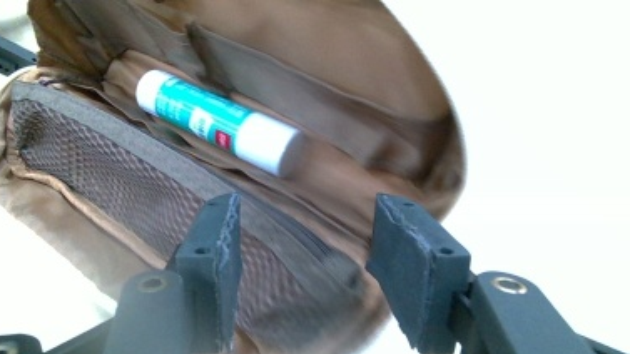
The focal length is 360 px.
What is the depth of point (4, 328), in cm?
16.1
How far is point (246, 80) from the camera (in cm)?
17.0
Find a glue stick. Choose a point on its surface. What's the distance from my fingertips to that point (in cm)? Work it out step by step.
Where the fingertips would meet: pixel (303, 221), depth ≈ 11.2 cm
Glue stick: pixel (239, 129), depth ≈ 18.4 cm
Ahead = object depth - fingertip depth = 18.4 - 11.2 = 7.2 cm
Right of the fingertips ≈ -2.7 cm
Down from the fingertips ≈ -4.2 cm
Straight-line distance = sqrt(ahead^2 + right^2 + down^2) = sqrt(7.2^2 + (-2.7)^2 + (-4.2)^2) = 8.8 cm
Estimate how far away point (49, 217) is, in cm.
17.0
